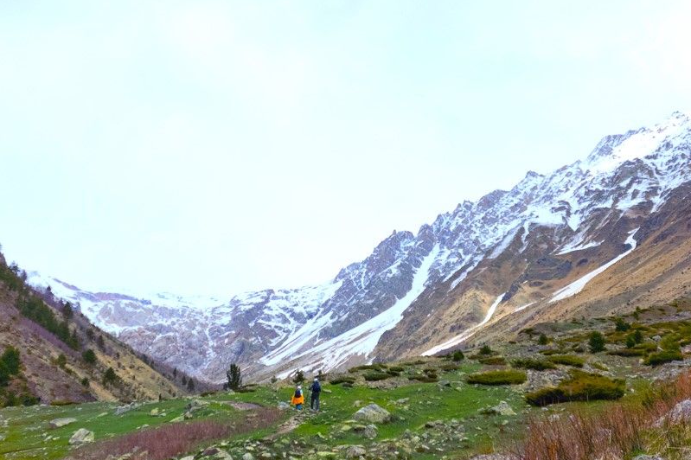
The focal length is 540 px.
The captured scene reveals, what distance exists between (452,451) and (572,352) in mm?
28845

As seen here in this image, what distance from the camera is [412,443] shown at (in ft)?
59.8

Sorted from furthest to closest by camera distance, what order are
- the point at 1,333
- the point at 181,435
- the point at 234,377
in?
the point at 1,333, the point at 234,377, the point at 181,435

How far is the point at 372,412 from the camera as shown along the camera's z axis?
908 inches

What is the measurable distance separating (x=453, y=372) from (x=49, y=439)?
2558 centimetres

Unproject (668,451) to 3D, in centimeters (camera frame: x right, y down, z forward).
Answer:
(624, 431, 1030)

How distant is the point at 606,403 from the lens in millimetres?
21084

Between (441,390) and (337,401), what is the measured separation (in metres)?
5.84

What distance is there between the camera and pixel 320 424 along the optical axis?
23.5 metres

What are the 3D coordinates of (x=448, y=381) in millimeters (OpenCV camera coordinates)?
(6142, 9193, 31819)

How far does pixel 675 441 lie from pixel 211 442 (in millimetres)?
16945

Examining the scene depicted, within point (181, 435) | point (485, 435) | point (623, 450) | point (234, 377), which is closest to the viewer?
point (623, 450)

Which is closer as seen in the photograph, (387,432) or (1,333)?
(387,432)

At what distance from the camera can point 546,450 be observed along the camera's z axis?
32.2ft

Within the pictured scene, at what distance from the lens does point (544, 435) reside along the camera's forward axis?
1071 cm

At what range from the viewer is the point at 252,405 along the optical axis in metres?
30.8

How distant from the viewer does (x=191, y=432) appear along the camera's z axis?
75.1 feet

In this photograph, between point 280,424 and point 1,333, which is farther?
point 1,333

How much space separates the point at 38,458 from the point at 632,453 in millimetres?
22609

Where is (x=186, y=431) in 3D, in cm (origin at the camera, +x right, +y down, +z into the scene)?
(-712, 905, 2302)

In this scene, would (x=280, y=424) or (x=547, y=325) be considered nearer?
(x=280, y=424)

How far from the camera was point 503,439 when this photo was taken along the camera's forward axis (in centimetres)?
1498

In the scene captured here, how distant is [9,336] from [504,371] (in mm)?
65983
